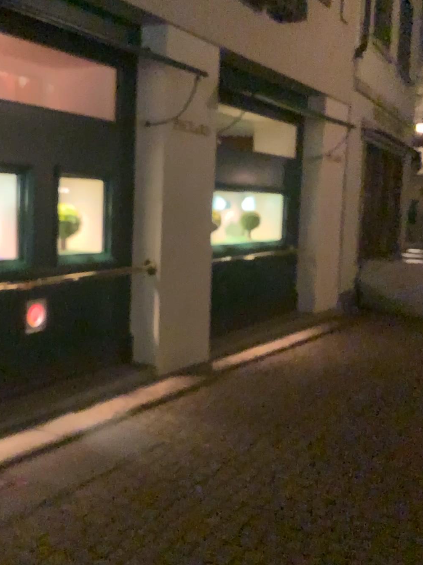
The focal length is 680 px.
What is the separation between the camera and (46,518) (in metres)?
3.36

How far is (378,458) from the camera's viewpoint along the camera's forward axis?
4.55 meters

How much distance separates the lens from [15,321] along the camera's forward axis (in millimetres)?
4945

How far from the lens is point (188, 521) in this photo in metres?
3.49

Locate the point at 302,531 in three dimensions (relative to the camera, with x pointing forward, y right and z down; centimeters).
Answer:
(349, 45, 123)

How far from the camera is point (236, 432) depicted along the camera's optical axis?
15.8ft

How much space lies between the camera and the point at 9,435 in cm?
430

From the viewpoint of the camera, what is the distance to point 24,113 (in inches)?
190

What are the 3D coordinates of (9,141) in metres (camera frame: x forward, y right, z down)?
(4.69, -1.42, -0.99)

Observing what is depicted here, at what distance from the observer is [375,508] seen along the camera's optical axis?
3.80 meters

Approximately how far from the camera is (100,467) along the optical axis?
4.02m
